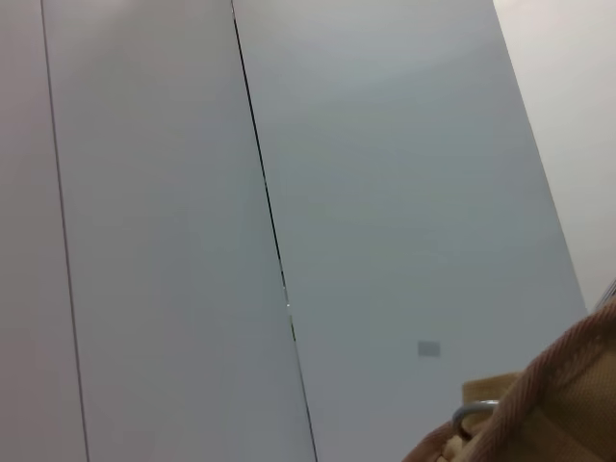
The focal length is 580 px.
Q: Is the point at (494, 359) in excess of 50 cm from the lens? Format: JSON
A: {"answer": true}
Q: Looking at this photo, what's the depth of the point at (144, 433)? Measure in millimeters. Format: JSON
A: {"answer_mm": 591}
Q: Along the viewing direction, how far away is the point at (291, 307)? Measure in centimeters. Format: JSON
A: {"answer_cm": 91.3}
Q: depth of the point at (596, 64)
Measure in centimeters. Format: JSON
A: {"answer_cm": 120.0}
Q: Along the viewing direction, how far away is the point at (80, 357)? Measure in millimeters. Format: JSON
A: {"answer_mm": 548}
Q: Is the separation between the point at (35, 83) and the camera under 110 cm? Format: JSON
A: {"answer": true}
